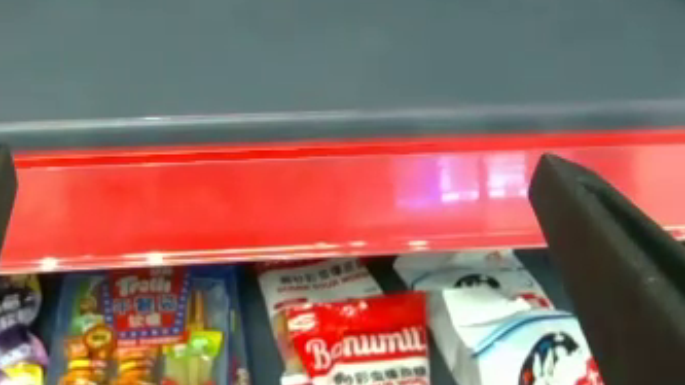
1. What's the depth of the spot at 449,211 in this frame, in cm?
around 21.7 cm
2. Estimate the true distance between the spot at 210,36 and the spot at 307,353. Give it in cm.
around 35.9 cm
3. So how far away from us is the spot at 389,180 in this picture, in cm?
around 21.0 cm
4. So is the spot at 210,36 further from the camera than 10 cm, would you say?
yes
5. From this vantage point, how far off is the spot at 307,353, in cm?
around 54.5 cm
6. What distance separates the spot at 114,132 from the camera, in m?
around 0.192 m
